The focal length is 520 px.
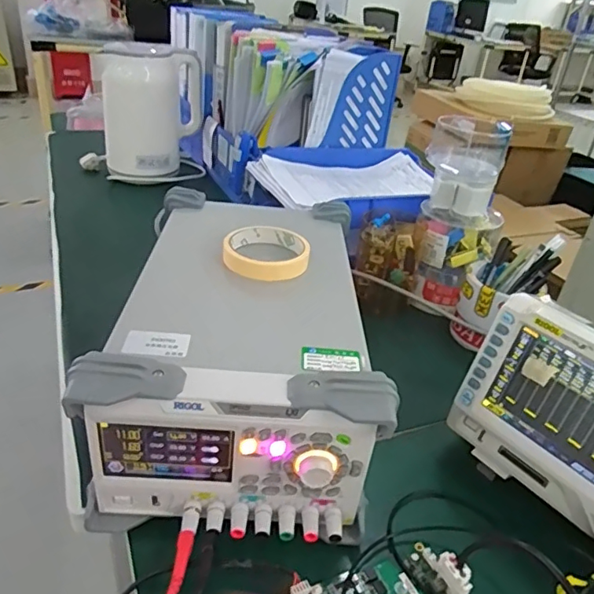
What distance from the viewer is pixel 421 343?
76.1cm

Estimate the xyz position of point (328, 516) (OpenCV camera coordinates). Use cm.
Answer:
(2.6, 17.9, 42.7)

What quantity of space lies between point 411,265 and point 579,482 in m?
0.362

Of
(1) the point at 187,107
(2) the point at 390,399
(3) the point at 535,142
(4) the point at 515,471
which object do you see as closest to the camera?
(2) the point at 390,399

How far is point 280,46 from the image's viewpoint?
3.191 feet

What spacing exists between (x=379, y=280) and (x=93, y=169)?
885 mm

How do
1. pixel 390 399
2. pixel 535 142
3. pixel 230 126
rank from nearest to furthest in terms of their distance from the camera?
1. pixel 390 399
2. pixel 230 126
3. pixel 535 142

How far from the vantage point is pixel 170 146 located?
1248 millimetres

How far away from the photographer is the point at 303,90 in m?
0.973

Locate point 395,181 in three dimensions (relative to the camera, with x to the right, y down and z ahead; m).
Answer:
(0.182, -0.214, 0.968)

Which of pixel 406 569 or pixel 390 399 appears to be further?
pixel 406 569

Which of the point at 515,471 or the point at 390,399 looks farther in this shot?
the point at 515,471

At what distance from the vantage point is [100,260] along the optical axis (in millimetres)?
1232

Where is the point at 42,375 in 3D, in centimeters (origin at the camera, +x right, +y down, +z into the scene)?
(-97.2, 29.9, 200.2)

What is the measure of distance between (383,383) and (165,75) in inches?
40.37

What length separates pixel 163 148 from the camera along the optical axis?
125.6cm

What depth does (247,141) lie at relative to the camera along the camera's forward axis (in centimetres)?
97.2

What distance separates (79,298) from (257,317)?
86.2 centimetres

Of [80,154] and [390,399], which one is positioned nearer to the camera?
[390,399]

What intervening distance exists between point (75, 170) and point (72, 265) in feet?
0.834

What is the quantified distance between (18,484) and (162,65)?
5.054 feet

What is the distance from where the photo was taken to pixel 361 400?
0.371 meters

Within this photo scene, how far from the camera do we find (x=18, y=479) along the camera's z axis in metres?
1.873
